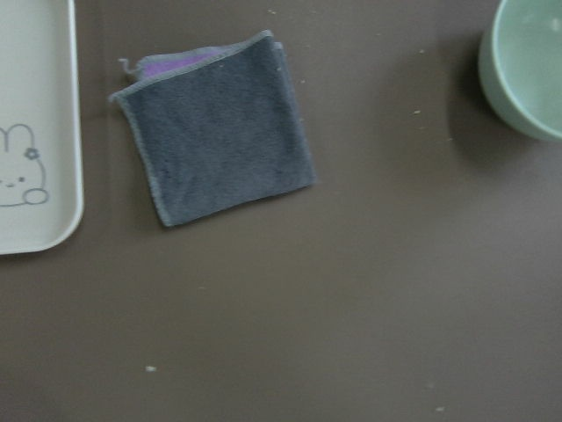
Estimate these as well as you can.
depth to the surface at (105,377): 30.8cm.
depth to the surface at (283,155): 31.5cm.
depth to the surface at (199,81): 31.8cm.
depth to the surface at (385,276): 32.4cm.
